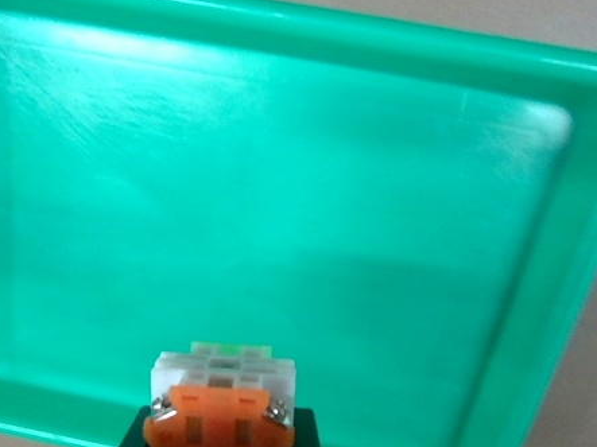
How far is the point at <140, 295> from me, looking through this camera? Roughly is fine.
Answer: 28 cm
How far is the point at <96, 136> from me, looking through this camera? Roughly is fine.
Answer: 26 cm
Find the orange terminal block. Give the pixel, then the depth in cm.
Answer: <220, 420>, 12 cm
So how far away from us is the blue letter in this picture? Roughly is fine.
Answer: not in view
